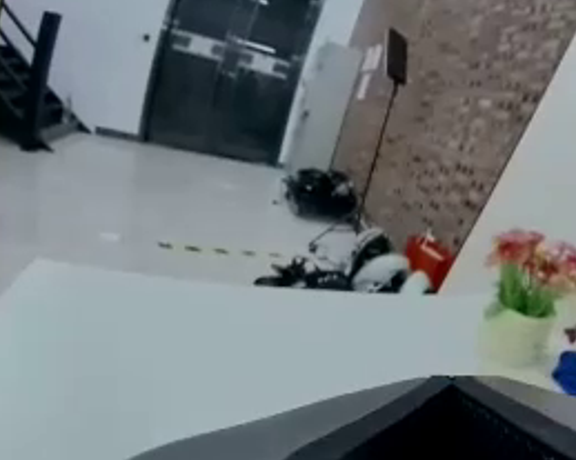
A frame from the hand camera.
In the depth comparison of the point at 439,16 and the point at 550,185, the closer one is the point at 550,185.
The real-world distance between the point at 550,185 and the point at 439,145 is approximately 4 ft.
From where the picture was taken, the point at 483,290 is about 4 ft away.
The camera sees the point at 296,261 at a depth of 7 ft.
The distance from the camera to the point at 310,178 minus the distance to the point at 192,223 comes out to 2 ft.
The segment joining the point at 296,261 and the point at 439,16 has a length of 7 ft.
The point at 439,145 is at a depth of 7 ft.
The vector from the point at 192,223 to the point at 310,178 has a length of 4 ft.
